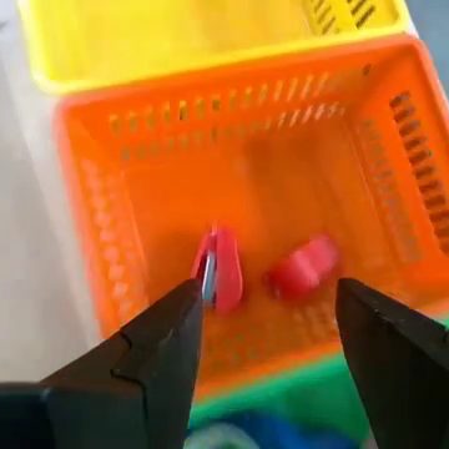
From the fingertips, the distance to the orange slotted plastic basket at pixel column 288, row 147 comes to 4.7 inches.
